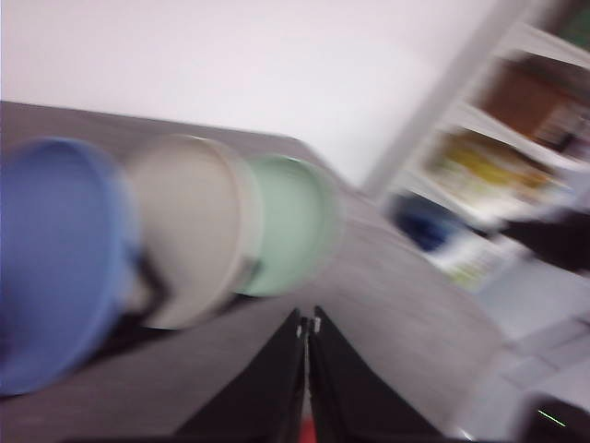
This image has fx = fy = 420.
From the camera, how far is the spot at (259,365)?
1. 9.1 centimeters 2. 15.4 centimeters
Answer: 1. 9.1 centimeters
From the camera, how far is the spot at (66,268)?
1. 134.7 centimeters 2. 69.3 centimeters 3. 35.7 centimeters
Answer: 3. 35.7 centimeters
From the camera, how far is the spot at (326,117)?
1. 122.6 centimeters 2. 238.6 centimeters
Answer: 1. 122.6 centimeters
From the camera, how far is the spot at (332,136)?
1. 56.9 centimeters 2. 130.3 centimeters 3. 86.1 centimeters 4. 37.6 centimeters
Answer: 2. 130.3 centimeters
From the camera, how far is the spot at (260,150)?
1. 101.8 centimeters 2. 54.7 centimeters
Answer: 1. 101.8 centimeters
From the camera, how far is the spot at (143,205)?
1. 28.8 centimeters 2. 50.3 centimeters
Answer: 2. 50.3 centimeters
